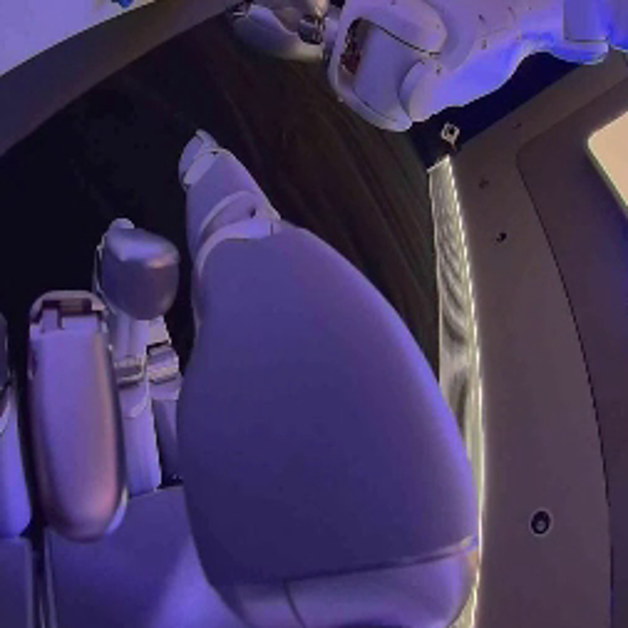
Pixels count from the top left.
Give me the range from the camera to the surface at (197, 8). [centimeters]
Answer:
I'd estimate 41 cm.
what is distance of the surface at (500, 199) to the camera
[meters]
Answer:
Roughly 2.46 m from the viewpoint.
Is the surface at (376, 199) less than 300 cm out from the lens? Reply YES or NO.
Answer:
YES
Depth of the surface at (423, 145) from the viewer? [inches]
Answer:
About 125 in.
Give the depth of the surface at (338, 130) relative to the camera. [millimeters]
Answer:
It's 1651 mm away.
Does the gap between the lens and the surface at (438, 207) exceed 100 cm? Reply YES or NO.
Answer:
YES
